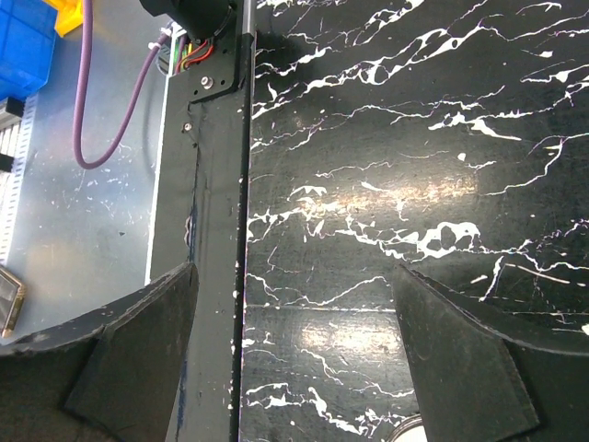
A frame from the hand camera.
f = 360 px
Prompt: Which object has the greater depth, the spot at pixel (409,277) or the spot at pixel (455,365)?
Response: The spot at pixel (409,277).

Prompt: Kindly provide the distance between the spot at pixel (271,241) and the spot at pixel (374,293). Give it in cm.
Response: 10.7 cm.

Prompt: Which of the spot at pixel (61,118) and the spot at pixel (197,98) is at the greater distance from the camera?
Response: The spot at pixel (61,118).

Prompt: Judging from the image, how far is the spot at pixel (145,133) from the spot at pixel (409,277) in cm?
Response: 42.6 cm.

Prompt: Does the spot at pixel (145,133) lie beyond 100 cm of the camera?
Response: No.

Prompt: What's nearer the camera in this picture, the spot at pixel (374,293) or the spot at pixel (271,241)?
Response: The spot at pixel (374,293).

